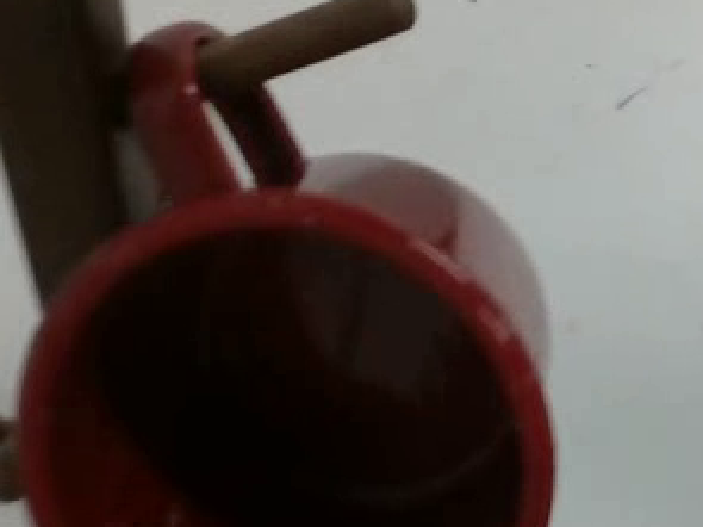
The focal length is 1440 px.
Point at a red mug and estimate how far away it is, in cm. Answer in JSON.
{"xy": [284, 435], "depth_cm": 35.5}
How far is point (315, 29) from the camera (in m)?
0.26
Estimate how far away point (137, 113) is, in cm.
26.7
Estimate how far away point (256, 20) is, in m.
0.73
